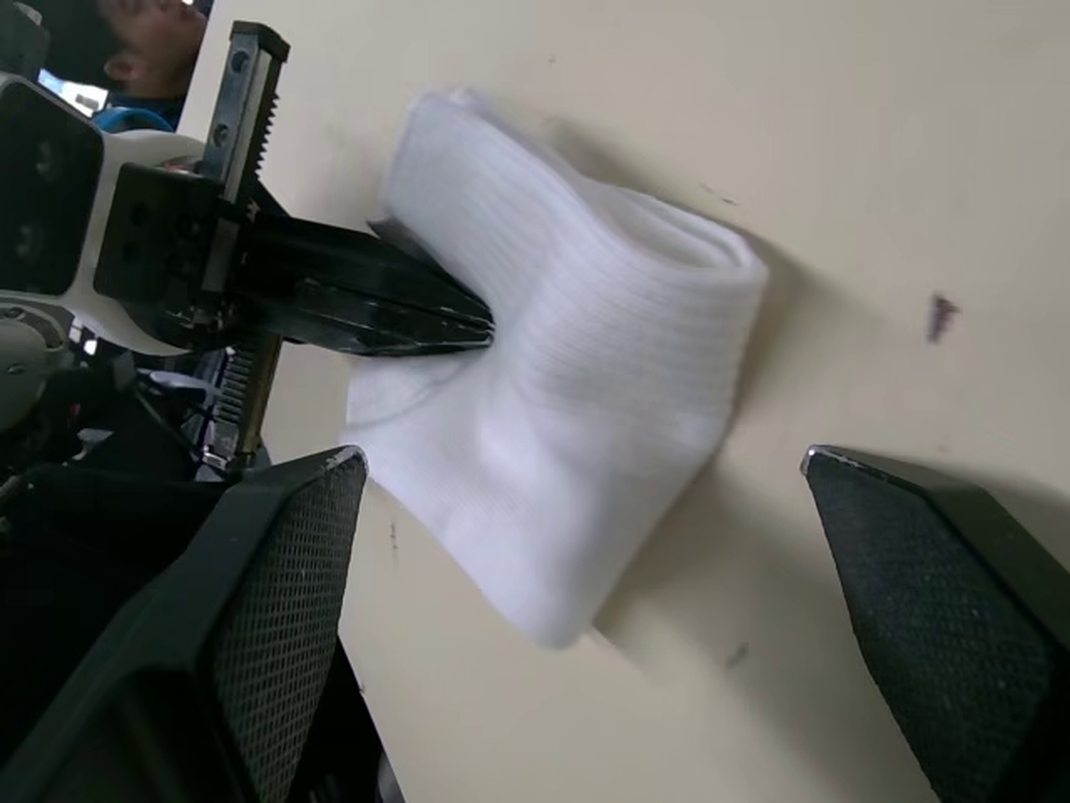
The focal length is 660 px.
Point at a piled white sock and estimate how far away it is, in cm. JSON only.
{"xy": [540, 452], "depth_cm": 12.5}
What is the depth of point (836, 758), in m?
0.089
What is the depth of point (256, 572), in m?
0.064
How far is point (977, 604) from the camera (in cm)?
6.5
